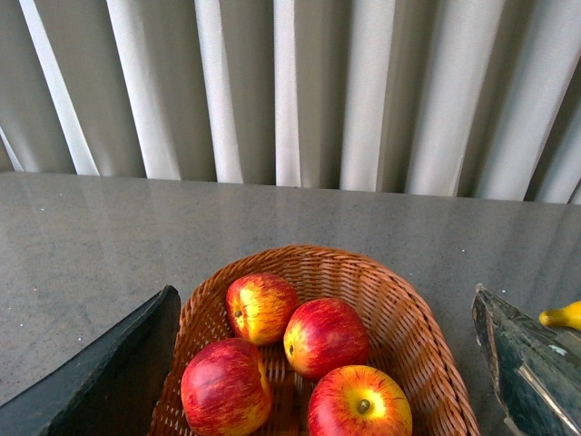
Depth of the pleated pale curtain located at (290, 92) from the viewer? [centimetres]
~59.1 cm
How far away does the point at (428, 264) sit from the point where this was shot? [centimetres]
~50.6 cm
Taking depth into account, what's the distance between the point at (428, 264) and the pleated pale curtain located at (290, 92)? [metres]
~0.344 m
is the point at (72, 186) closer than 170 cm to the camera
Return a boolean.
true
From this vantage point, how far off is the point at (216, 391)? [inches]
~9.7 in
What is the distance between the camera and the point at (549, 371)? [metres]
~0.071 m
